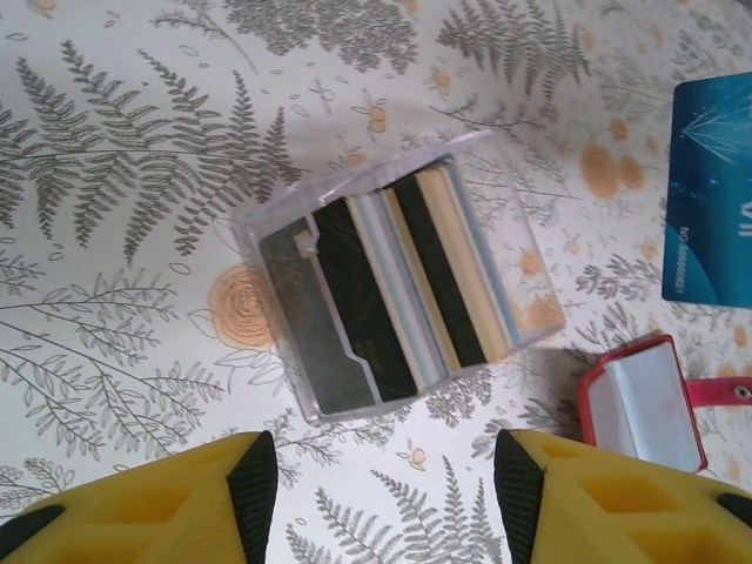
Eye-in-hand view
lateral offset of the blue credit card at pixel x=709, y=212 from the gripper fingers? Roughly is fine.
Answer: It comes to 12 centimeters to the right.
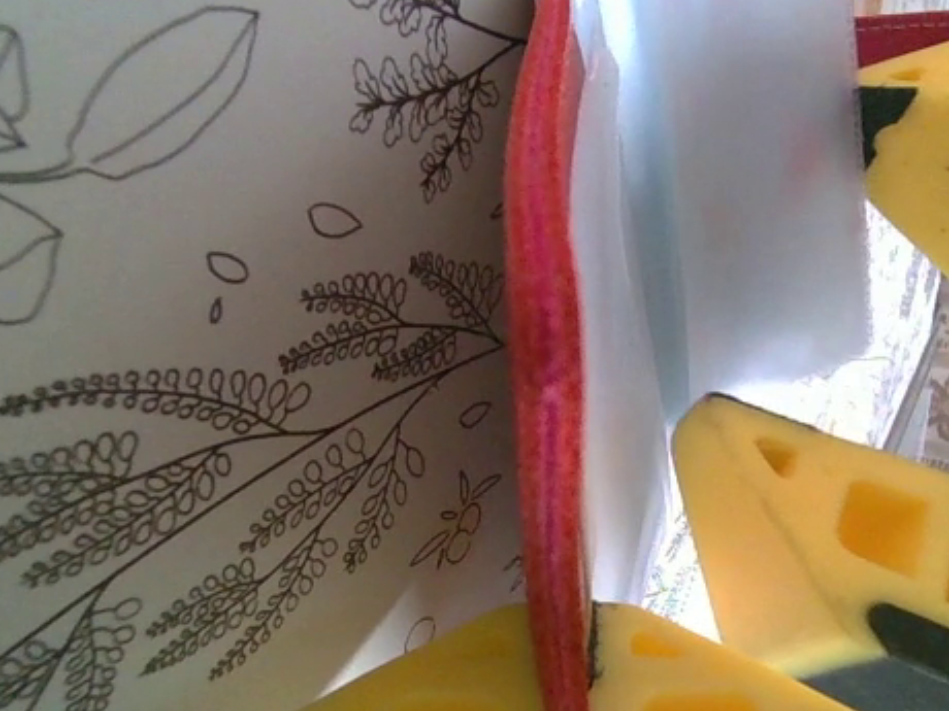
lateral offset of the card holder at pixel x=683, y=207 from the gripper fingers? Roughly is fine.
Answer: It comes to 2 centimeters to the right.
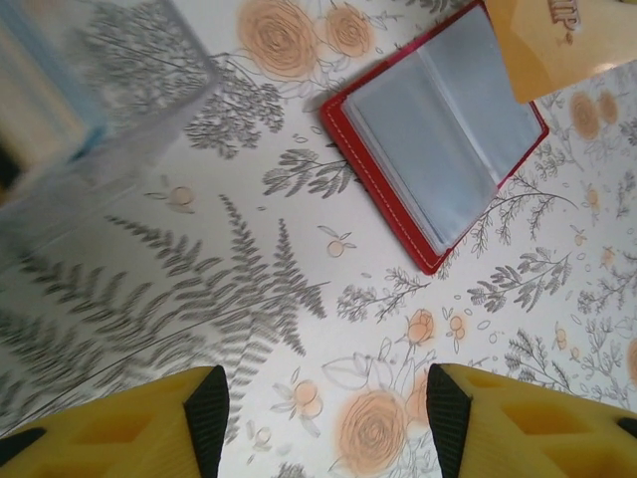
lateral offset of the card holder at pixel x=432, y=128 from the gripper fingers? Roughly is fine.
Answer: It comes to 6 centimeters to the right.
